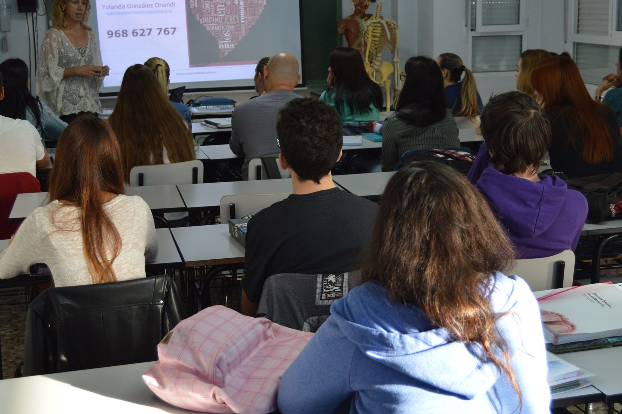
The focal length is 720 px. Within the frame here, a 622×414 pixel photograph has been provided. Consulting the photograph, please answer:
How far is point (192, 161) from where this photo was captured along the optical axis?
12.7 ft

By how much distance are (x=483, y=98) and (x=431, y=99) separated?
4123mm

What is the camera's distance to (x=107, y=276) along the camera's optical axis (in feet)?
7.19

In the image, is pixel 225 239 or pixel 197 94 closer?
pixel 225 239

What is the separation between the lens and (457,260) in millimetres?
1221

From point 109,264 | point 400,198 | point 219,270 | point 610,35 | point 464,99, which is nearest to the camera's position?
point 400,198

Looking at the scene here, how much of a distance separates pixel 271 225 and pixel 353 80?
3.32 m

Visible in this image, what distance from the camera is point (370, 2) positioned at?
7.46 metres

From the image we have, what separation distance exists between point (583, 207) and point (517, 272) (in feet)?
1.24

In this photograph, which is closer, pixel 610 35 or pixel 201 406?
pixel 201 406

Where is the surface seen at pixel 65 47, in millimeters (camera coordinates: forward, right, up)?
(5262, -1815, 1179)

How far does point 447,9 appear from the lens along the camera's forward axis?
7381 millimetres

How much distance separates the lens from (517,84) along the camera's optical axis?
534 centimetres

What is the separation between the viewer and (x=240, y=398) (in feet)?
4.87

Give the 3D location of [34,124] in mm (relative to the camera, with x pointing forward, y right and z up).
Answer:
(4615, -1788, 534)

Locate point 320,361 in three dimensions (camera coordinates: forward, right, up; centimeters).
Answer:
(131, 2, -28)

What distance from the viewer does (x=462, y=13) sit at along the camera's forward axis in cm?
744

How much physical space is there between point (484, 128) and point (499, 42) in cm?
564

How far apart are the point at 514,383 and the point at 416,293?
0.24 meters

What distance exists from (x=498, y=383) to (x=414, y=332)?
20cm

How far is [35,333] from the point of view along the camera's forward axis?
6.14 feet

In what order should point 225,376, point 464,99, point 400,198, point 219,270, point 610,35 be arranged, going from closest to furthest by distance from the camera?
point 400,198 → point 225,376 → point 219,270 → point 464,99 → point 610,35

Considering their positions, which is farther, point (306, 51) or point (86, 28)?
point (306, 51)
